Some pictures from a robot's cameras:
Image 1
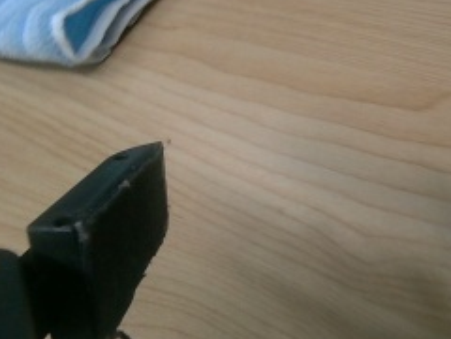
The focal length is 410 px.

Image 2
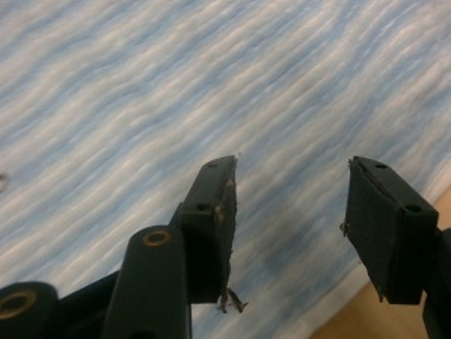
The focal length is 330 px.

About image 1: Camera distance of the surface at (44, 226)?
About 6.9 cm from the camera.

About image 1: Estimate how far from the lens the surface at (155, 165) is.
Close to 9.3 cm.

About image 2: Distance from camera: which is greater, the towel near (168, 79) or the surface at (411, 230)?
My answer is the towel near (168, 79).

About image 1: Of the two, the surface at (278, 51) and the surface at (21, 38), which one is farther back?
The surface at (21, 38) is further away.

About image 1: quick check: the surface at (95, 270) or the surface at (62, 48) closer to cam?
I'd say the surface at (95, 270).

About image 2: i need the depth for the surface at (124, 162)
Its depth is about 14.3 cm.

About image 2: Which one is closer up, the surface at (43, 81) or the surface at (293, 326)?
The surface at (293, 326) sits closer.

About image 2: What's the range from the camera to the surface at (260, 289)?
I'd say 12.4 cm.

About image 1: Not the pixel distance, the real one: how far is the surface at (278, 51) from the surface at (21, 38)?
Close to 12.8 cm.

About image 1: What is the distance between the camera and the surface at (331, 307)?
The surface at (331, 307) sits about 12.1 cm away.

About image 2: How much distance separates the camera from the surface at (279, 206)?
The camera is 13.1 cm from the surface at (279, 206).

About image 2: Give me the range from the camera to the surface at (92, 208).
The surface at (92, 208) sits about 14.0 cm away.

